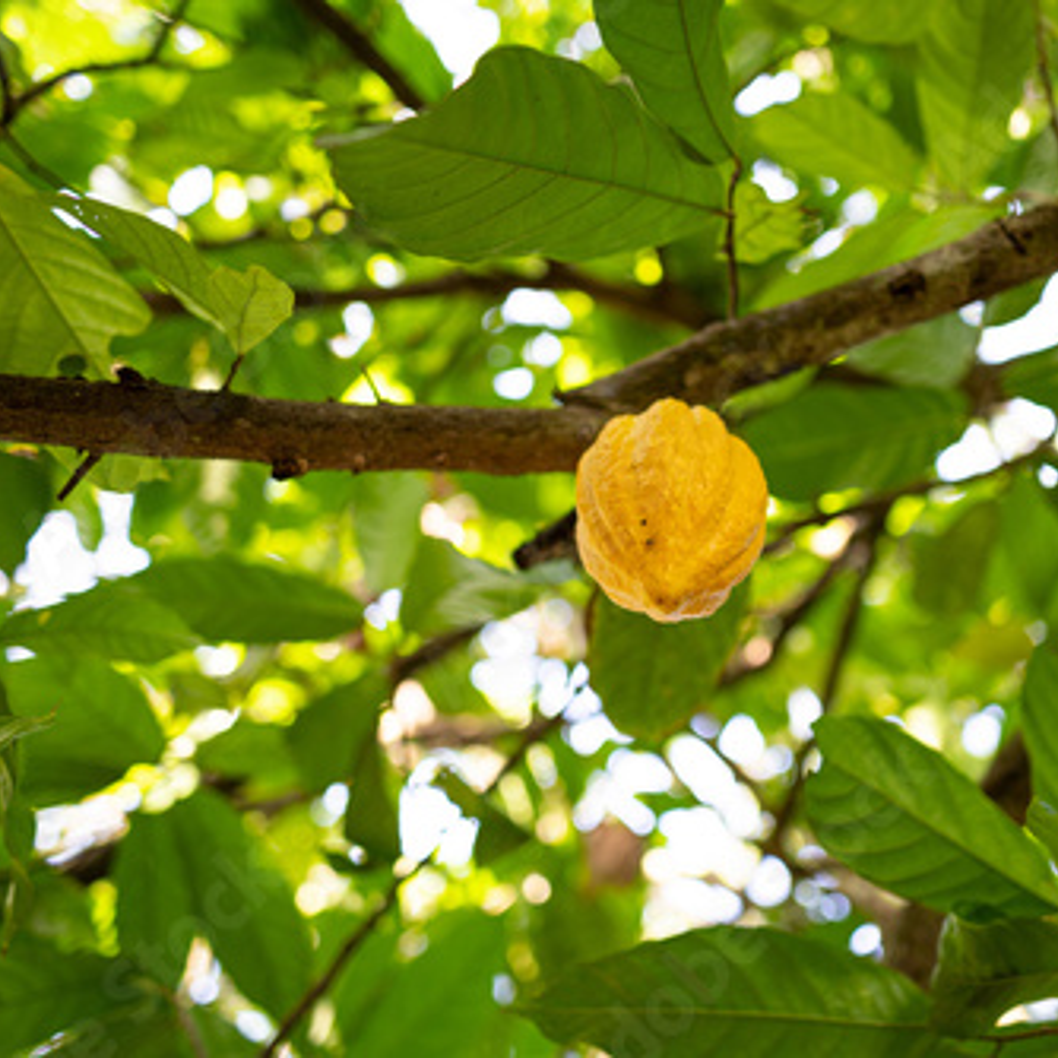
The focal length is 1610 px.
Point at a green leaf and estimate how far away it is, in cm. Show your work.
Location: (527, 169)
Endpoints: (334, 166), (717, 172)
Size in the image = sqrt((717 - 334)^2 + (172 - 166)^2) = 383 px
Physical size ≈ 17.6 cm
Depth = focal length * physical size / size in the image = 1610 * 17.6 / 383 = 74.0 cm
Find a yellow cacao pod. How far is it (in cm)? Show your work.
Location: (669, 511)
Endpoints: (669, 400), (669, 619)
Size in the image = 619 - 400 = 219 px
Physical size ≈ 10.0 cm
Depth = focal length * physical size / size in the image = 1610 * 10.0 / 219 = 73.5 cm
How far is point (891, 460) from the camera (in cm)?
105.5
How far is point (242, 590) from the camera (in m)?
1.061
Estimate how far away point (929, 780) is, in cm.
79.6
